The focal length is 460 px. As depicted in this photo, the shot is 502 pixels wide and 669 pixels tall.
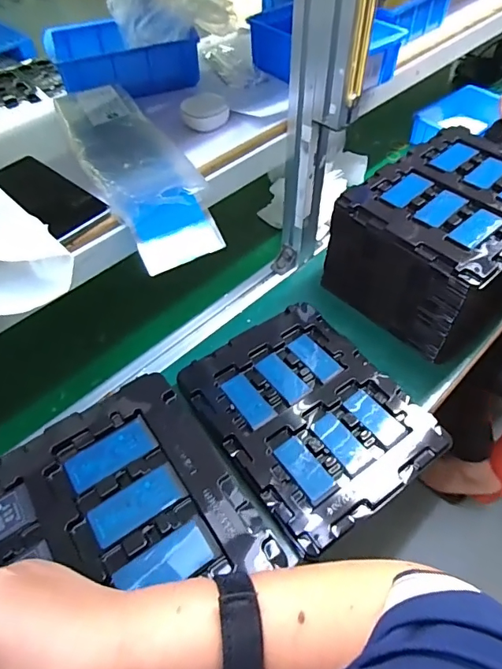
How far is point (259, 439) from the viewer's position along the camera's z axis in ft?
1.79

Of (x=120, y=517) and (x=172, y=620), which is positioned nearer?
(x=172, y=620)

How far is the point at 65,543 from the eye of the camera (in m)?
0.37

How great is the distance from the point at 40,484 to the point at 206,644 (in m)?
0.22

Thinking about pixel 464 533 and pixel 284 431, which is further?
pixel 464 533

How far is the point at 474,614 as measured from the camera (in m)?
0.24

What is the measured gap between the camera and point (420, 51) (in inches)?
30.40

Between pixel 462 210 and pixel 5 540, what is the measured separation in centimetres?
62.3

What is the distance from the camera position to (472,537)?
133.2 cm

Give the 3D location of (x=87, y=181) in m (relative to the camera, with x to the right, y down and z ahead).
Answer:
(-0.190, -0.177, 0.531)

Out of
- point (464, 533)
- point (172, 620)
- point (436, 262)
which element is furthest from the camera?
point (464, 533)

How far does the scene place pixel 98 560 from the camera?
0.36 metres

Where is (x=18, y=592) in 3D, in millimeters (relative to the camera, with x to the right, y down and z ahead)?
(-120, 134, 240)

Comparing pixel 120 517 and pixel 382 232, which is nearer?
pixel 120 517

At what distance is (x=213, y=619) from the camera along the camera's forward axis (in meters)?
0.25

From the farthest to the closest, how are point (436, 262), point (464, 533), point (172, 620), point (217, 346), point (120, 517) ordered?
point (464, 533), point (217, 346), point (436, 262), point (120, 517), point (172, 620)

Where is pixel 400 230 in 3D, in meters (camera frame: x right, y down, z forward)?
(0.189, -0.132, 0.578)

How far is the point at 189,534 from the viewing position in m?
0.37

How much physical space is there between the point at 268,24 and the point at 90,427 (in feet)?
2.08

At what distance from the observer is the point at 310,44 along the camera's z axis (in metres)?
0.51

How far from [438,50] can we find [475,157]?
261mm

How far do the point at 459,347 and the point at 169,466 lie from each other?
0.46 meters

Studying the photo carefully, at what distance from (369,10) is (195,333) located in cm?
44.7
